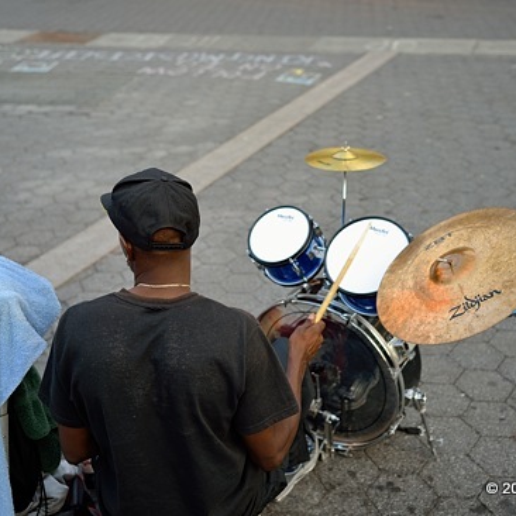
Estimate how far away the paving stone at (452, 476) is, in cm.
357.2
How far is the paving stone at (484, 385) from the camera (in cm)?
419.5
